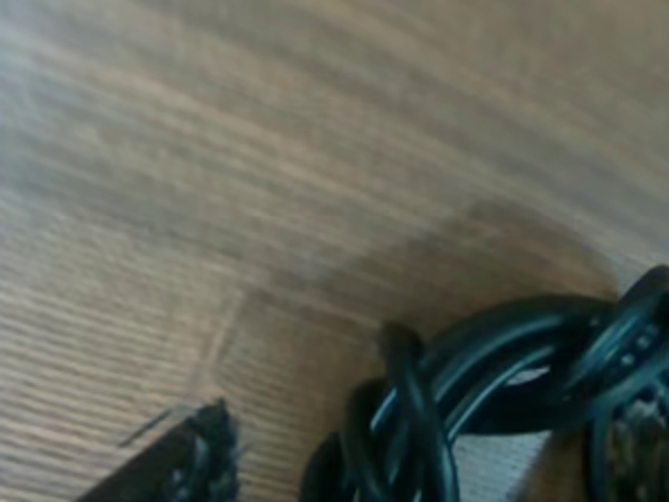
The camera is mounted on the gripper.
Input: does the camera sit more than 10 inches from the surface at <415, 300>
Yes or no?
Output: no
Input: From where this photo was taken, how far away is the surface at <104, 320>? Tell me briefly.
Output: 6.0 inches.
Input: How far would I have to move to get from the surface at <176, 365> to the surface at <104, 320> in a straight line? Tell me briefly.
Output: Just about 0.7 inches.
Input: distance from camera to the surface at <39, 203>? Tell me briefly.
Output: Approximately 5.8 inches.
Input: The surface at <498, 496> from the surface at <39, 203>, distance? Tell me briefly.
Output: Roughly 4.8 inches in a straight line.
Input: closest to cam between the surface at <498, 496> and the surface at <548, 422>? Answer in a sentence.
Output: That would be the surface at <548, 422>.
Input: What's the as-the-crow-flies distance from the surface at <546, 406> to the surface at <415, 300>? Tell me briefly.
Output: About 1.5 inches, straight-line.
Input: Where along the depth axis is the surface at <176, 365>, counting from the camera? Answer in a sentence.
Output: It's roughly 6.2 inches from the lens.
